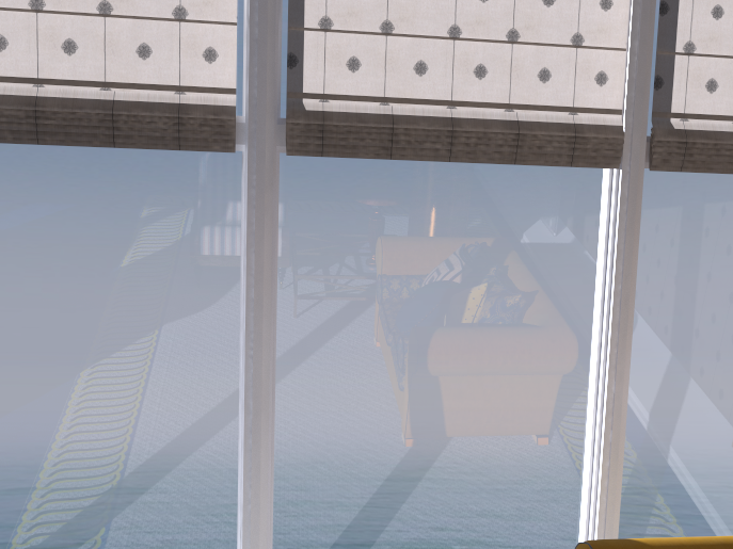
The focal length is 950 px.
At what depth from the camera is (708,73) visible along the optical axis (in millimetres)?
3836

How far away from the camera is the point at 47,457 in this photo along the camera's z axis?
23.4 meters

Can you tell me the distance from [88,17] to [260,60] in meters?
0.64

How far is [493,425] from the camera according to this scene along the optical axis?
25.9 metres

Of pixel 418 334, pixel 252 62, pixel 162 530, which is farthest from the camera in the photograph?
pixel 418 334

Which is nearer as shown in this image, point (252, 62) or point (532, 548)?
point (252, 62)

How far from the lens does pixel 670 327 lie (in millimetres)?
26446

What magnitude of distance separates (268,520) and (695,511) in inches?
975

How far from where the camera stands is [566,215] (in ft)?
88.9

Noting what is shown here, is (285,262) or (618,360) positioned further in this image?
(285,262)

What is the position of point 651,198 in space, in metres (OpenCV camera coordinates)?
(8.29, -2.21, 27.08)

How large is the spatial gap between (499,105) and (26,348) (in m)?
21.7

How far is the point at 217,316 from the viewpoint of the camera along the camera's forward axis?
24868 mm

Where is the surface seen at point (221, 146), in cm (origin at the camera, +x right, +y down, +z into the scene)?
(-55, -49, 366)

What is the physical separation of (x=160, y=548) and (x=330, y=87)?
22.4 metres

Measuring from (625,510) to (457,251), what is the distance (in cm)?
871

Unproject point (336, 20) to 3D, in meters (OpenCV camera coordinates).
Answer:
(-0.11, -0.97, 3.66)

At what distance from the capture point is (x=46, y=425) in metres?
23.4

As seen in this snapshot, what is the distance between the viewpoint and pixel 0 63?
357cm

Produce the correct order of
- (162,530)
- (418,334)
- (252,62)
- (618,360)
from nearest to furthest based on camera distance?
1. (252,62)
2. (618,360)
3. (162,530)
4. (418,334)

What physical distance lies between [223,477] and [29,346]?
5720 millimetres

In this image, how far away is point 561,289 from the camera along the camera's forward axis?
26.7 meters
